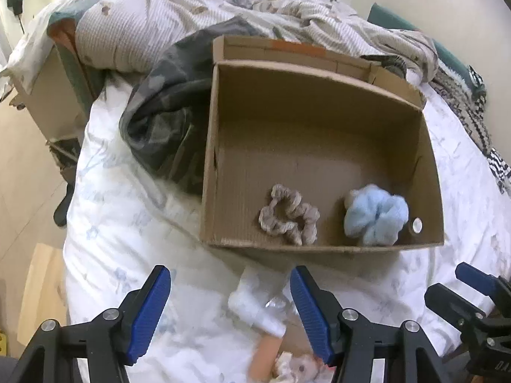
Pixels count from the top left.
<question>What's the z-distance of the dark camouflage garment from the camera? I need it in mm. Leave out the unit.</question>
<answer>289</answer>
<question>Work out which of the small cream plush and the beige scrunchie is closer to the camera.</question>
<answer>small cream plush</answer>
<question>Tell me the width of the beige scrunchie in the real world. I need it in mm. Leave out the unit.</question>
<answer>71</answer>
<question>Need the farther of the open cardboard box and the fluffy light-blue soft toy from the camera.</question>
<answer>fluffy light-blue soft toy</answer>
